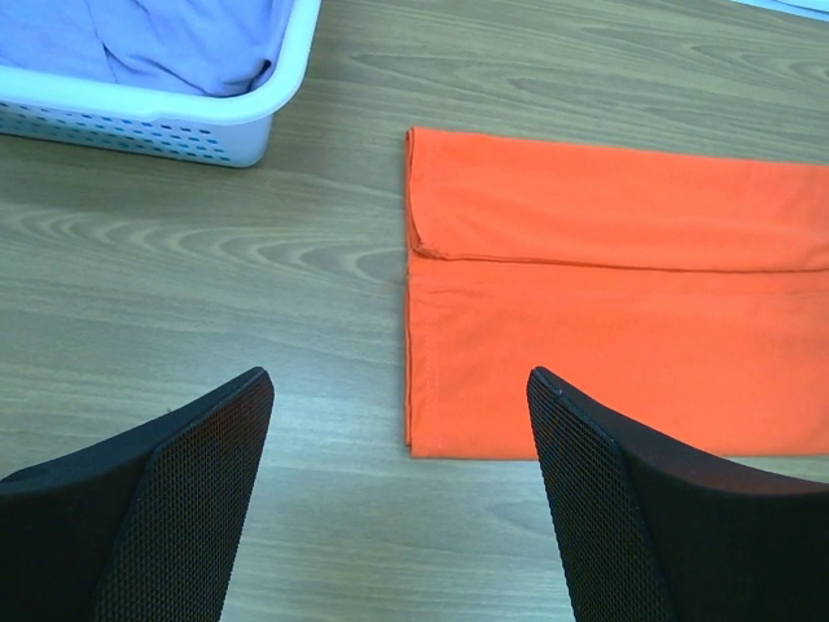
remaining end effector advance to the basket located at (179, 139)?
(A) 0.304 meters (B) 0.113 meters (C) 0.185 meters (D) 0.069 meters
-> (C) 0.185 meters
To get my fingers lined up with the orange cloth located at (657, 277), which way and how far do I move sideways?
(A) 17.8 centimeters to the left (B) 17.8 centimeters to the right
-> (B) 17.8 centimeters to the right
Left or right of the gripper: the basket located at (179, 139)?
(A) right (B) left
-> (B) left
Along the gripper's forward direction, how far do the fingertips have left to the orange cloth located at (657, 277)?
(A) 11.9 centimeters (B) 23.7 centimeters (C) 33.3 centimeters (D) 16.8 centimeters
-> (D) 16.8 centimeters
